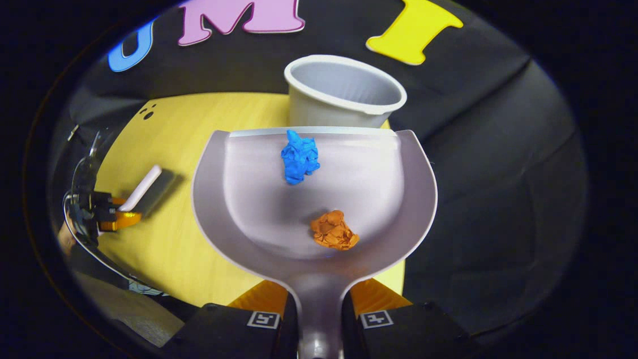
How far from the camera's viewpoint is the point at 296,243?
0.15m

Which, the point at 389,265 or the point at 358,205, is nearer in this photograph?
the point at 389,265

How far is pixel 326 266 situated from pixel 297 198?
73 mm

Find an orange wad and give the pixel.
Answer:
[333,231]

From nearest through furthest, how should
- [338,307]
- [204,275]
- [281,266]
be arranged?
1. [338,307]
2. [281,266]
3. [204,275]

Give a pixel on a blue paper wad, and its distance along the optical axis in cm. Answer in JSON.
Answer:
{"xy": [300, 156], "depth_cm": 16.0}

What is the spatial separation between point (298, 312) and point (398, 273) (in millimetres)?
192

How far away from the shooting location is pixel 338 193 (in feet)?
0.55

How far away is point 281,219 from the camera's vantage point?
0.16m

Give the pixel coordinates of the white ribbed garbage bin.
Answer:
[345,91]

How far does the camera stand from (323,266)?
0.13m

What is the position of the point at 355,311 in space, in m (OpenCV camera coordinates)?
(0.019, 0.078, 0.070)

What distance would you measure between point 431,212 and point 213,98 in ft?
1.59

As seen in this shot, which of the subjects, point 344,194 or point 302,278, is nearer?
point 302,278

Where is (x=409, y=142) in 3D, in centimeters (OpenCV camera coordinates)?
(9.4, -4.4, 16.8)

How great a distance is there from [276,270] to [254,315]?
2.32 inches

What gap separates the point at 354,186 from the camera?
16.9cm

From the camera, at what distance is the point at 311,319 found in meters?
0.07

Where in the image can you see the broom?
(141, 187)

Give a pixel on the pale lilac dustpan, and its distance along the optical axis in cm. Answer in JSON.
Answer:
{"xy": [385, 178], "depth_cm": 17.1}

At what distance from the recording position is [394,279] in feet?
0.66

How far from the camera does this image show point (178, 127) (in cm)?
29.2
